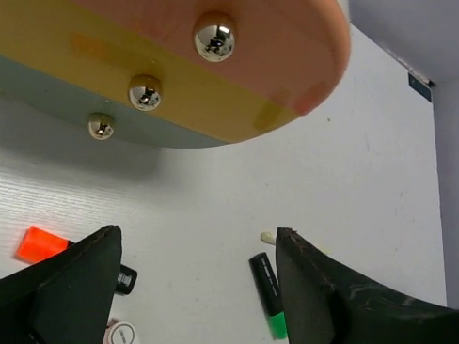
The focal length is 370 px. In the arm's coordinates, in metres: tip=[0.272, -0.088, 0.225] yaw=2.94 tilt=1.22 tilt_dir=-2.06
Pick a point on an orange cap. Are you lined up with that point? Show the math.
Orange cap: at (40, 245)
Spot straight below the gripper: (50, 257)
Offset right in the image ≈ -0.012 m
Offset up in the image ≈ 0.008 m
Image right, in the arm's axes = (cos(yaw), sin(yaw)) = (cos(2.94), sin(2.94)) = (-0.980, 0.200)
Image up, in the arm's axes = (-sin(yaw), cos(yaw)) = (-0.200, -0.980)
Move = offset right * image right + offset up * image up = -0.012 * (-0.980, 0.200) + 0.008 * (-0.200, -0.980) = (0.010, -0.010) m
New position = tip + move = (0.272, -0.088) + (0.010, -0.010) = (0.282, -0.098) m
Length of the move = sqrt(0.010^2 + (-0.010)^2) = 0.014 m
Lined up (within 0.02 m)? 0.014 < 0.02, so yes
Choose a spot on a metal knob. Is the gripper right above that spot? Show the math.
Metal knob: at (213, 30)
Spot straight below the gripper: (50, 257)
Offset right in the image ≈ 0.004 m
Offset up in the image ≈ 0.094 m
Image right, in the arm's axes = (cos(yaw), sin(yaw)) = (cos(2.94), sin(2.94)) = (-0.980, 0.200)
Image up, in the arm's axes = (-sin(yaw), cos(yaw)) = (-0.200, -0.980)
Move = offset right * image right + offset up * image up = 0.004 * (-0.980, 0.200) + 0.094 * (-0.200, -0.980) = (-0.023, -0.091) m
New position = tip + move = (0.272, -0.088) + (-0.023, -0.091) = (0.249, -0.179) m
Length of the move = sqrt((-0.023)^2 + (-0.091)^2) = 0.094 m
Lined up (within 0.02 m)? 0.094 >= 0.02, so no
